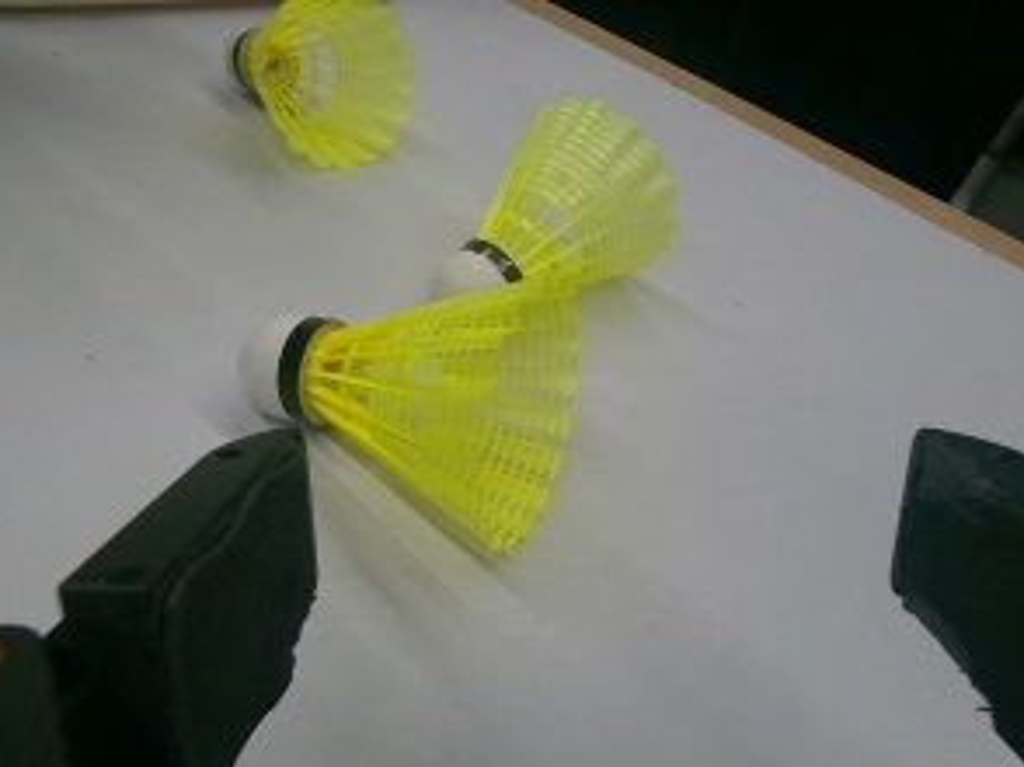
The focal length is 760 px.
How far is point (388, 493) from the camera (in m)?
0.186
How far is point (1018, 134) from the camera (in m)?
1.416
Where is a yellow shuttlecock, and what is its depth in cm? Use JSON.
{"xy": [322, 64], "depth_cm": 28.6}
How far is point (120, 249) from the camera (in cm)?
23.0
